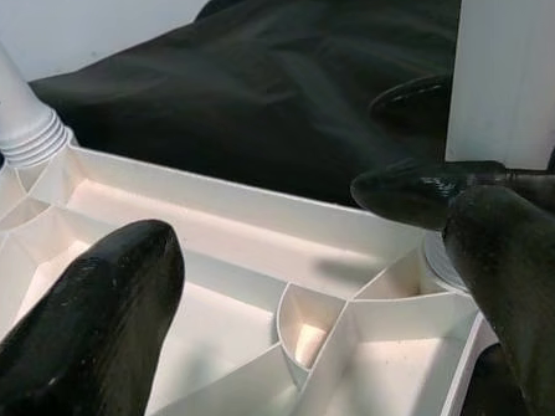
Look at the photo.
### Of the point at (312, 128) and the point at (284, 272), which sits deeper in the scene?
The point at (312, 128)

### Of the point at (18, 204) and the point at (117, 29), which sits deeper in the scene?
The point at (117, 29)

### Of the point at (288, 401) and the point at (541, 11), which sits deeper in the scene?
The point at (288, 401)

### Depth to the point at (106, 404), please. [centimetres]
6.6 cm

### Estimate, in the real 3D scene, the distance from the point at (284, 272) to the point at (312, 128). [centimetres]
14.0 cm

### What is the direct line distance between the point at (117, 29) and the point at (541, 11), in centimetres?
51.5 cm

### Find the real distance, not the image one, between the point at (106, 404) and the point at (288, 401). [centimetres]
16.2 cm

